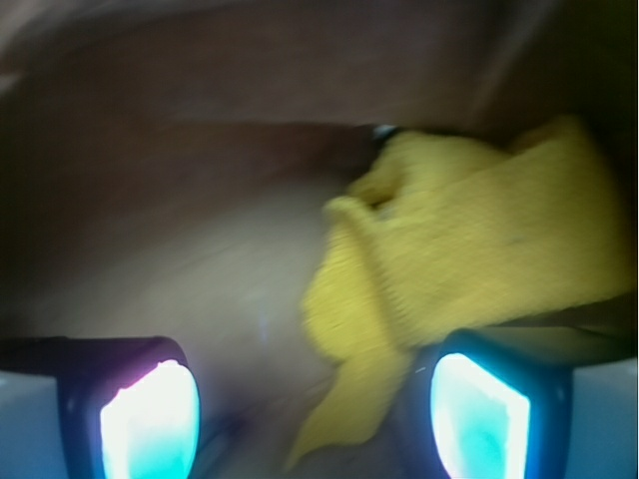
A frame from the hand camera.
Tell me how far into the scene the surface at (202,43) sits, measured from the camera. The surface at (202,43) lies at roughly 0.060 metres from the camera.
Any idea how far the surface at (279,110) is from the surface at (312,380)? A straight line from the surface at (279,110) to the surface at (312,380) would be 0.094 metres long.
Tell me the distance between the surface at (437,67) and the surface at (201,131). distance from the surface at (437,67) to the surface at (201,131) is roughly 0.074 metres
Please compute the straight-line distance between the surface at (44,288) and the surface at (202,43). The actual distance between the surface at (44,288) and the surface at (202,43) is close to 0.111 metres.
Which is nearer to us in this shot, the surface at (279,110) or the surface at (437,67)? Between the surface at (279,110) and the surface at (437,67), the one that comes first in depth is the surface at (437,67).
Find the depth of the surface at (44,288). In this image, the depth of the surface at (44,288) is roughly 0.117 metres.
